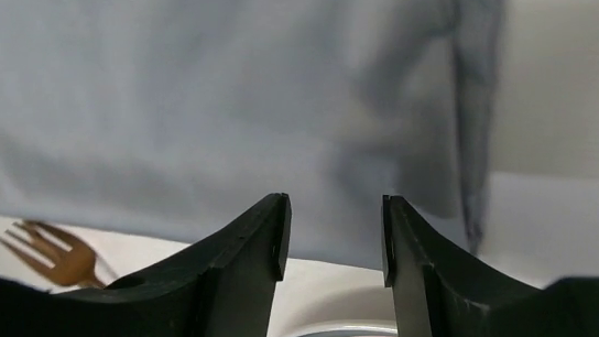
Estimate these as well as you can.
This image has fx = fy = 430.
1. What's the approach-axis offset to the copper fork @ 73,265 from the fingertips? Measure in cm. A rough figure will do.
3 cm.
2. What's the approach-axis offset to the grey cloth @ 205,51 from the fingertips?
A. 3 cm
B. 5 cm
B.
3. Is the copper fork @ 73,265 found on the right side of the jaws from the camera's view?
A. No
B. Yes
A.
4. How far left or right of the fingertips is the grey cloth @ 205,51?
A. 5 cm to the left
B. 5 cm to the right
A.
